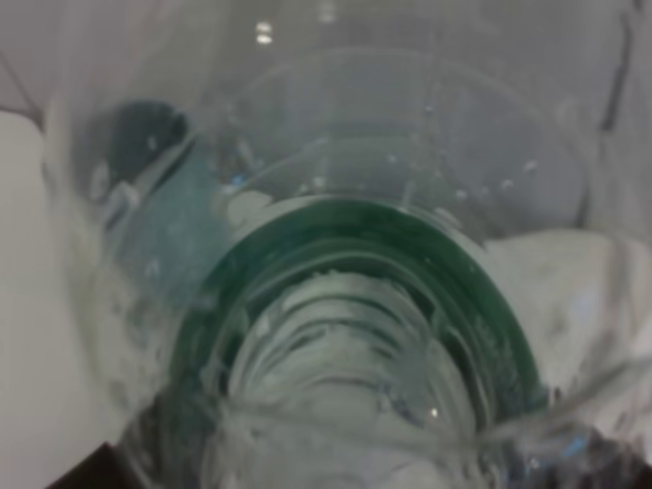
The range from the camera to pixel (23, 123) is 48.2 cm.
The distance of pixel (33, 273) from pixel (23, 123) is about 15.5 cm.
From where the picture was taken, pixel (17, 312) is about 37.0 cm away.
